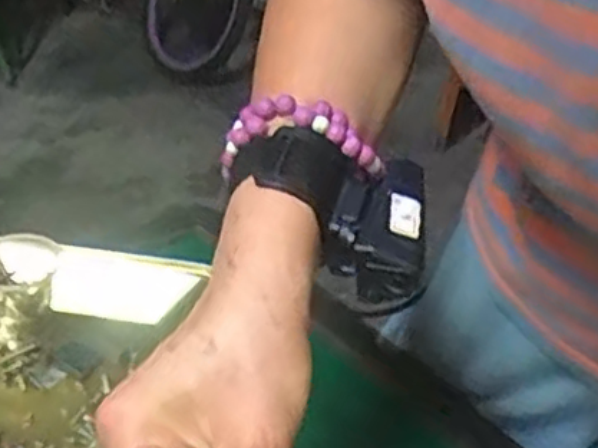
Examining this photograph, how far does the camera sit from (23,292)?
58.9 centimetres

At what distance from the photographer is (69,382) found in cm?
60.5

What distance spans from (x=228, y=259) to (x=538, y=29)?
0.497ft

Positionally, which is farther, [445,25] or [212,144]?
[212,144]

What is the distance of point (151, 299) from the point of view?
25.77 inches

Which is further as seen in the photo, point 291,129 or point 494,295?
point 494,295

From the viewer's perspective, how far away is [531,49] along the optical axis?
324mm

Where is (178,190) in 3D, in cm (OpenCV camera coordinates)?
(-31.8, -8.9, 227.0)

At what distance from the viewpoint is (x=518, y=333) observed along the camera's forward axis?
55.9 cm

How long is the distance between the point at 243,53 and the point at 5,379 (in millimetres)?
2129

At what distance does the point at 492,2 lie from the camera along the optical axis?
323 millimetres

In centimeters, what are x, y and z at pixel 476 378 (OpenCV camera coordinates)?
(13.0, 11.3, 63.6)

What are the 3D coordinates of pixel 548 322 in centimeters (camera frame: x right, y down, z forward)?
(13.9, 5.5, 49.0)

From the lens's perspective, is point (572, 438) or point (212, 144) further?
point (212, 144)

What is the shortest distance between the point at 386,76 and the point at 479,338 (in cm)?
24.3

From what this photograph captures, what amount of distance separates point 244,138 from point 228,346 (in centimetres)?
10.7

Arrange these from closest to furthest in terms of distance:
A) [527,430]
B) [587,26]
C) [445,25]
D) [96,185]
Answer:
[587,26] → [445,25] → [527,430] → [96,185]

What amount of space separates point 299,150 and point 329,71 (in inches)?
2.32

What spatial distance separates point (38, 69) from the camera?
8.515 ft

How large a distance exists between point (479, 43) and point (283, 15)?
0.13 meters

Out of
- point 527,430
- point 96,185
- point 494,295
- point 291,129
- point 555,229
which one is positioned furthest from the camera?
point 96,185

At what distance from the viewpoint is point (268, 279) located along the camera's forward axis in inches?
13.77

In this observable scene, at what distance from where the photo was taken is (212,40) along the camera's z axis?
2.58m
